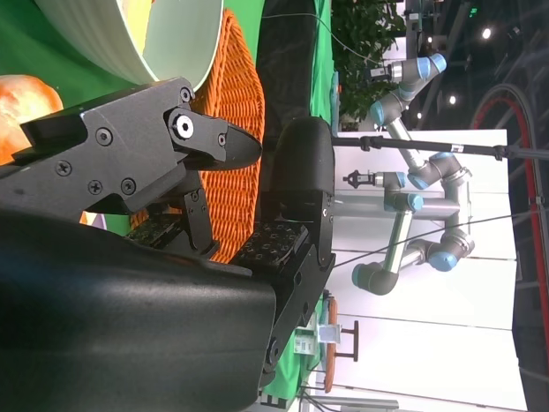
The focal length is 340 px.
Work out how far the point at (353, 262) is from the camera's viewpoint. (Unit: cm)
I'd estimate 187.8 cm.

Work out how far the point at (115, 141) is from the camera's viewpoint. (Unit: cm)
I'd estimate 9.7 cm.

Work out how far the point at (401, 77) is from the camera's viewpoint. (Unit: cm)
I'd estimate 124.0 cm.

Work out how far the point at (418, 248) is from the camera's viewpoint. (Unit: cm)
I'd estimate 162.7 cm.

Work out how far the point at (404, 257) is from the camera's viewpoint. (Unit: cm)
I'd estimate 159.7 cm.

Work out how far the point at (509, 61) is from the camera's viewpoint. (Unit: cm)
I'd estimate 423.0 cm.

